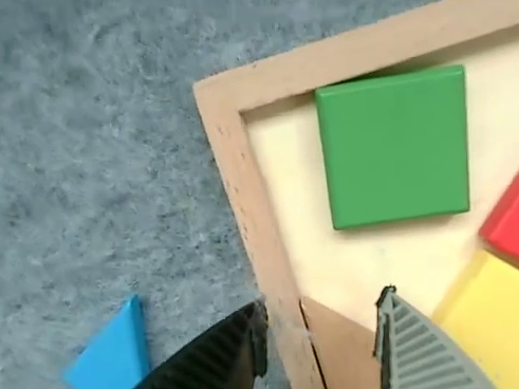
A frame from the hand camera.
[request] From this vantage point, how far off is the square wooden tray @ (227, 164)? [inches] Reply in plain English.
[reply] From the viewpoint of this photo, the square wooden tray @ (227, 164) is 4.8 inches away.
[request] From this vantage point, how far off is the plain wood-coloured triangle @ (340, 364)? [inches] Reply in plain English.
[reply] From the viewpoint of this photo, the plain wood-coloured triangle @ (340, 364) is 5.4 inches away.
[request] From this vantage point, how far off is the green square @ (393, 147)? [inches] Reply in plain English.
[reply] From the viewpoint of this photo, the green square @ (393, 147) is 4.6 inches away.
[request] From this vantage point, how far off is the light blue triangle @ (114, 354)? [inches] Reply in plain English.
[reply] From the viewpoint of this photo, the light blue triangle @ (114, 354) is 5.5 inches away.
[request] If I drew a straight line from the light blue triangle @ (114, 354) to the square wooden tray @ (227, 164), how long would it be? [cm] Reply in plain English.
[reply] distance from the light blue triangle @ (114, 354) to the square wooden tray @ (227, 164) is roughly 6.6 centimeters
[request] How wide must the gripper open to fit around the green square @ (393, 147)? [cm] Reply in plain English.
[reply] The breadth of the green square @ (393, 147) is about 3.5 centimeters.
